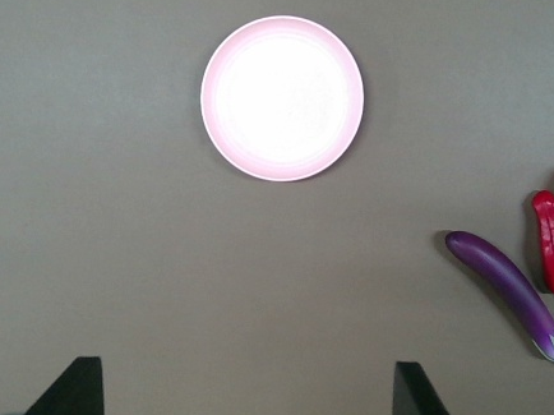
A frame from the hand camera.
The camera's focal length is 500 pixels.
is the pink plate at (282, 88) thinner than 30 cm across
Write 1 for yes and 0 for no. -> 1
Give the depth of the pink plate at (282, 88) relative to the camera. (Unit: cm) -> Approx. 61.9 cm
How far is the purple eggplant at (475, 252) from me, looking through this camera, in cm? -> Approx. 60.1 cm
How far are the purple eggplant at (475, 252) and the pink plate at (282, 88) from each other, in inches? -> Approx. 12.2 in
